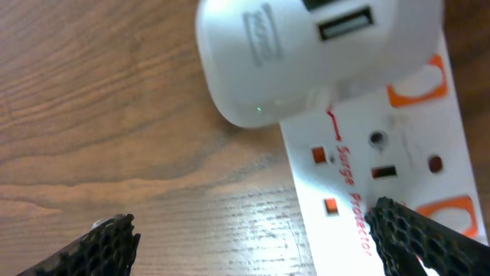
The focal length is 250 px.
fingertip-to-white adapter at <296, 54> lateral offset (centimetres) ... right: 1.5
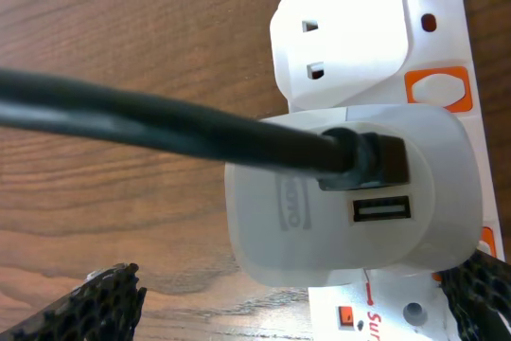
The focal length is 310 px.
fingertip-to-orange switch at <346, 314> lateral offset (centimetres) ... right: 2.5
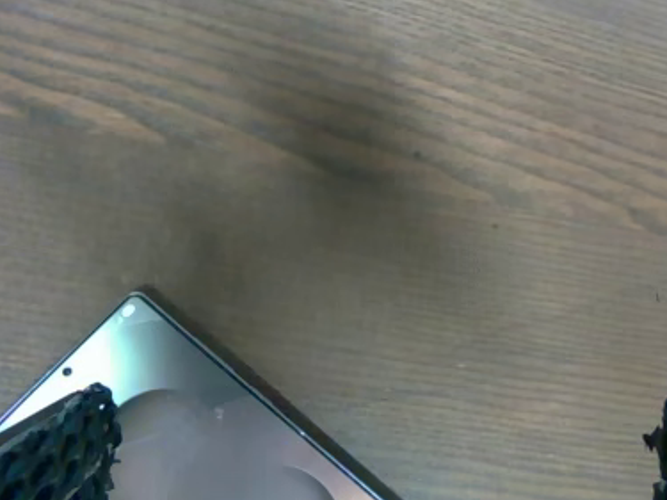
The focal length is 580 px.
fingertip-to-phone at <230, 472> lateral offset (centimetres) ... left: 6.6
